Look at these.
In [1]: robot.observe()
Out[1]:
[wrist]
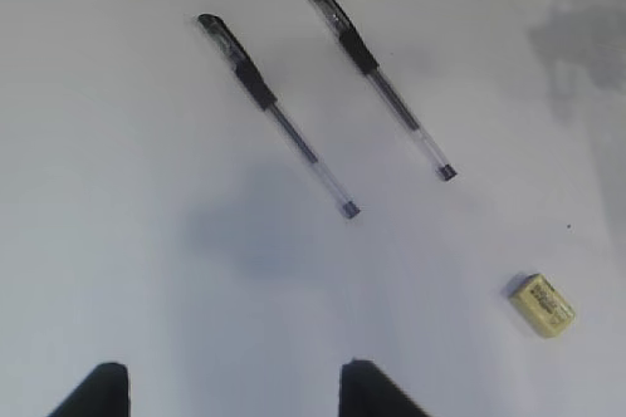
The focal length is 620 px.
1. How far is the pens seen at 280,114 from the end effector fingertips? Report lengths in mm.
276 mm
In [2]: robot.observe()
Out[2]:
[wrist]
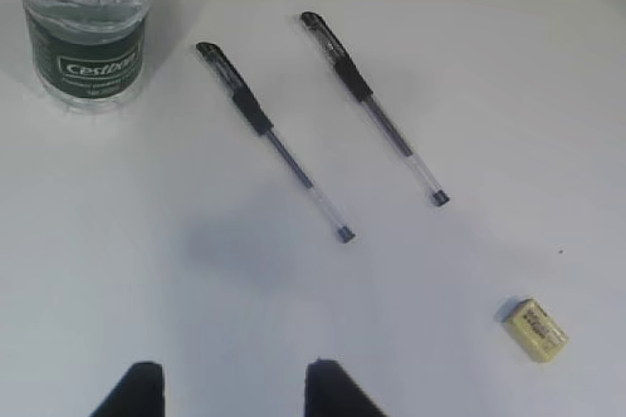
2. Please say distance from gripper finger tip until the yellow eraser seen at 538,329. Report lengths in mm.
309 mm
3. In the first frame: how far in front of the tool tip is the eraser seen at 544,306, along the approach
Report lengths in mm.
228 mm
